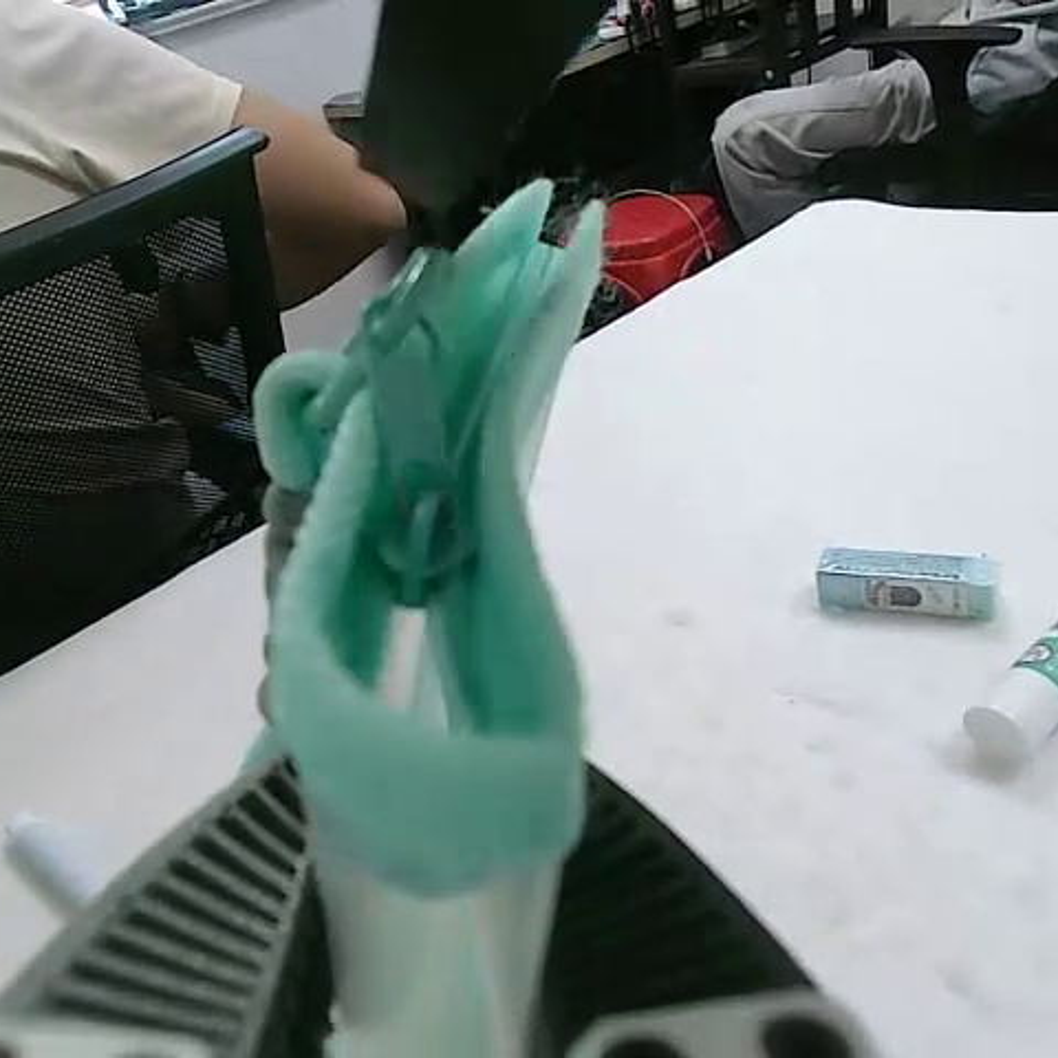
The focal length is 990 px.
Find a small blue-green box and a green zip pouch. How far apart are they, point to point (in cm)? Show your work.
Small blue-green box: pixel (904, 578), depth ≈ 33.6 cm
Green zip pouch: pixel (437, 662), depth ≈ 10.7 cm
Offset in the image plane ≈ 15.2 cm
Depth offset = 33.6 − 10.7 = 22.9 cm
Distance = √(offset in the image plane² + depth offset²) = √(15.2² + 22.9²) = 27.5 cm
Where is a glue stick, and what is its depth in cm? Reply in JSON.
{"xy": [1056, 675], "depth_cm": 29.1}
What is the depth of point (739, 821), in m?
0.291
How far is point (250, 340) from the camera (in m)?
0.712
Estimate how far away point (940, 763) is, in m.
0.288
